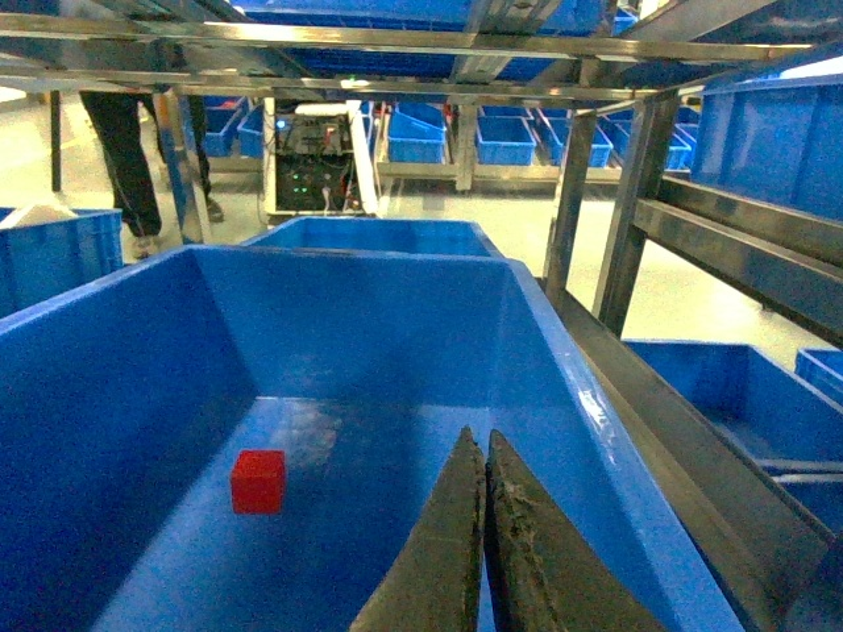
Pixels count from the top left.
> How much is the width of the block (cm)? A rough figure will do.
4 centimetres
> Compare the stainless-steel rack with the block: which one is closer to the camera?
The block
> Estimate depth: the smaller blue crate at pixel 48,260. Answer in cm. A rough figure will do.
79 centimetres
